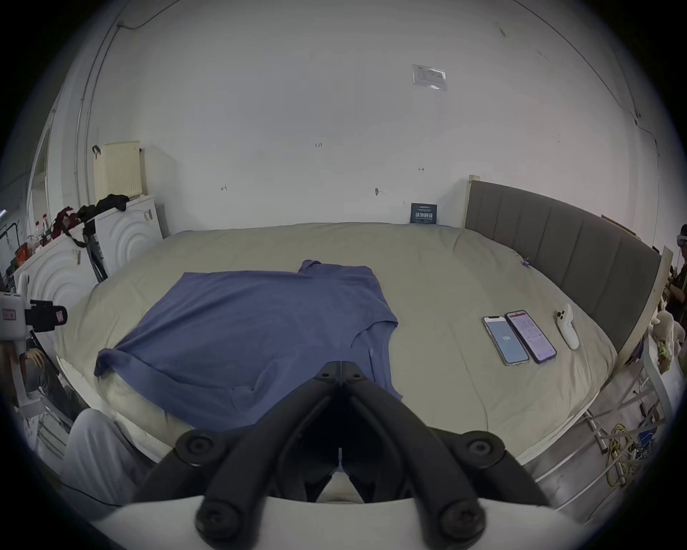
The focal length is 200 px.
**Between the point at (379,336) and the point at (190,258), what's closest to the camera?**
The point at (379,336).

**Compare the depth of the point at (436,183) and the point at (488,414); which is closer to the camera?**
The point at (488,414).

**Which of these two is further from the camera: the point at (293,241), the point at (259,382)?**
The point at (293,241).

